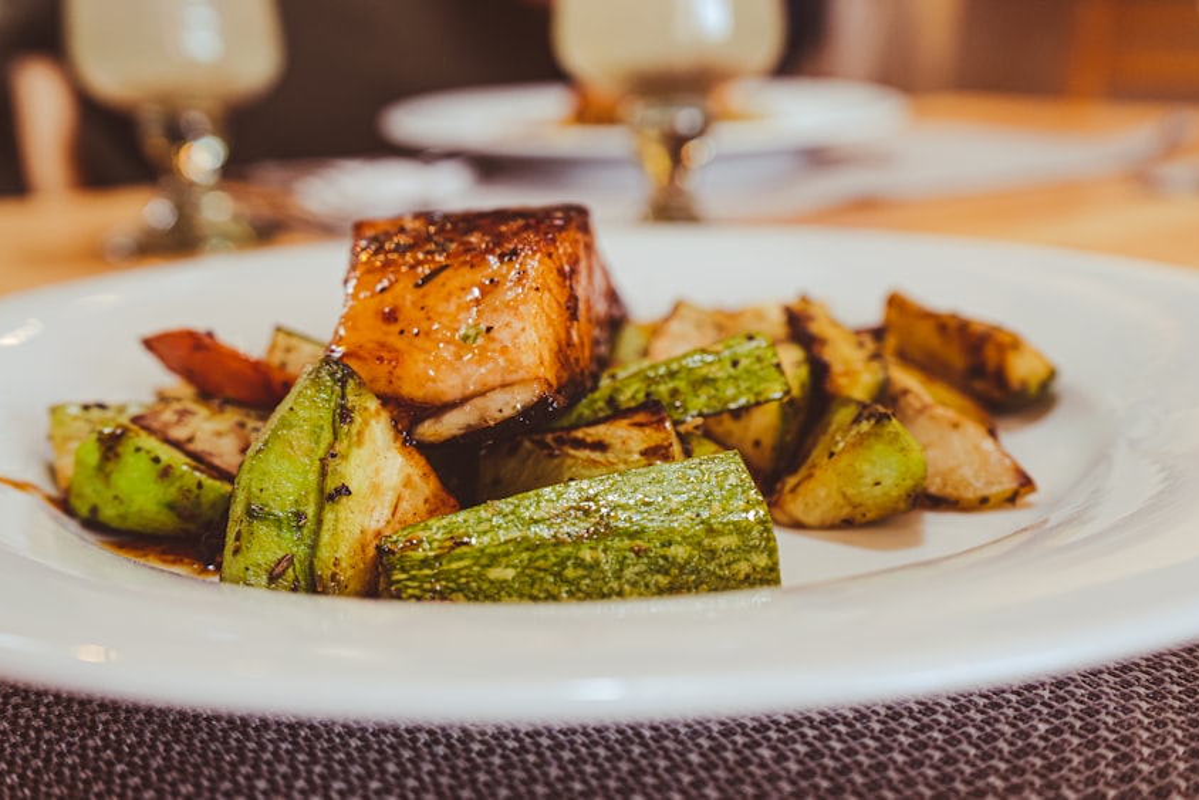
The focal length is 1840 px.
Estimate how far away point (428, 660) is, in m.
0.266
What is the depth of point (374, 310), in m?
0.367
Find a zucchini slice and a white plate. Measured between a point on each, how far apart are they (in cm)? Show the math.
Zucchini slice: at (594, 540), depth ≈ 32.0 cm
White plate: at (561, 138), depth ≈ 81.8 cm
Difference across the image ≈ 14.1 cm
Depth difference = 81.8 − 32.0 = 49.8 cm
Distance = √(difference across the image² + depth difference²) = √(14.1² + 49.8²) = 51.8 cm
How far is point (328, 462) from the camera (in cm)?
33.4
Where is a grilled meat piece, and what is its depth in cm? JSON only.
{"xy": [476, 316], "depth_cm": 36.4}
